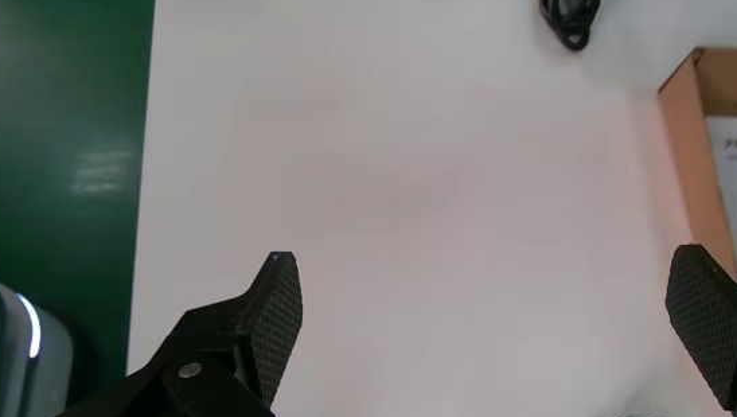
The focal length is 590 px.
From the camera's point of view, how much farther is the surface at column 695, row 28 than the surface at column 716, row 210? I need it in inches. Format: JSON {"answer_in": 4.3}
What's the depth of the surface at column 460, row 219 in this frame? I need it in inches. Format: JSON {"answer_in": 14.7}
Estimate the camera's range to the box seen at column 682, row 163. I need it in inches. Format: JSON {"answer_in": 15.6}
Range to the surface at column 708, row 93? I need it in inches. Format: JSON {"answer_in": 16.3}
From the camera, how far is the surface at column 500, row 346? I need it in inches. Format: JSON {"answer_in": 13.4}
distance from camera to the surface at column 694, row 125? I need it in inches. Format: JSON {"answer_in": 15.1}
